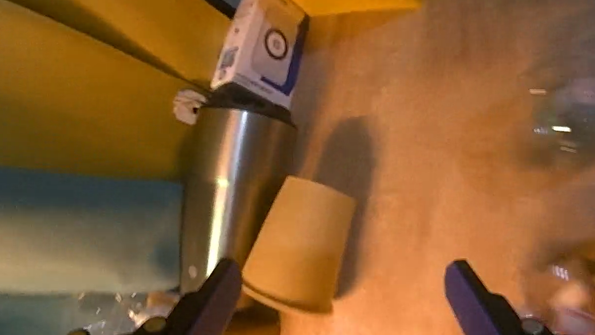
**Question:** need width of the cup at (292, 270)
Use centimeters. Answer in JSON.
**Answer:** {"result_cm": 5.6}

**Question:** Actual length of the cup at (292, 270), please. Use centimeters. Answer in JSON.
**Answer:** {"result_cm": 8.1}

